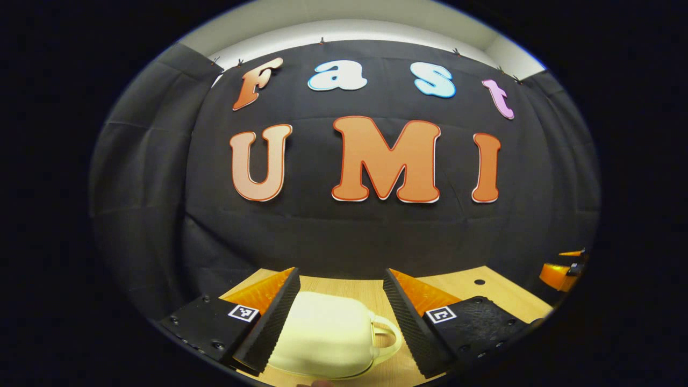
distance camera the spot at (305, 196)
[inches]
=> It's roughly 23.9in from the lens.
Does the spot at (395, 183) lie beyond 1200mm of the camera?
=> No.
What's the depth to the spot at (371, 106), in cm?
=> Maybe 56.0cm.
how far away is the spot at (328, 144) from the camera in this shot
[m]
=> Roughly 0.581m from the viewpoint.
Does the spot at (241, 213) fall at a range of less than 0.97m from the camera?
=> Yes.
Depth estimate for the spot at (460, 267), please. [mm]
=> I'd say 601mm.
